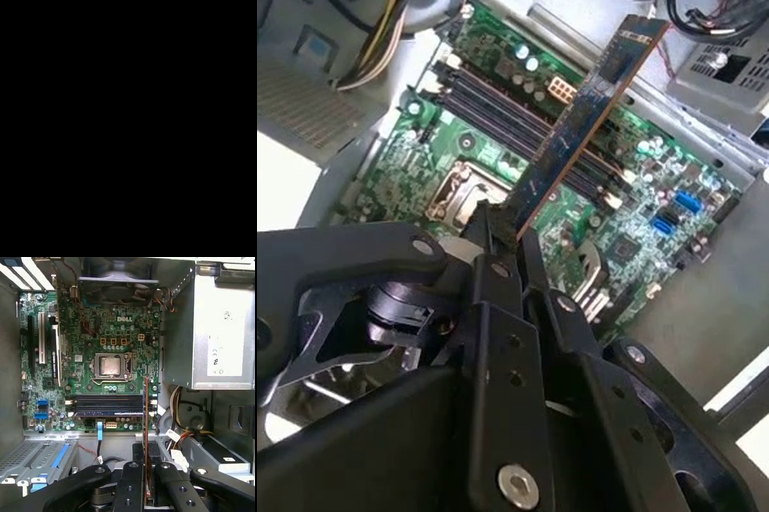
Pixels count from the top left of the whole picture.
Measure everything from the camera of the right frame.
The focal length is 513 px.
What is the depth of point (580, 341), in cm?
11.2
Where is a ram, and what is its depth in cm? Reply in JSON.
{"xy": [588, 108], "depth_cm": 14.8}
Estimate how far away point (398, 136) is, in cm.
36.8
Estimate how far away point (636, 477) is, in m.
0.072
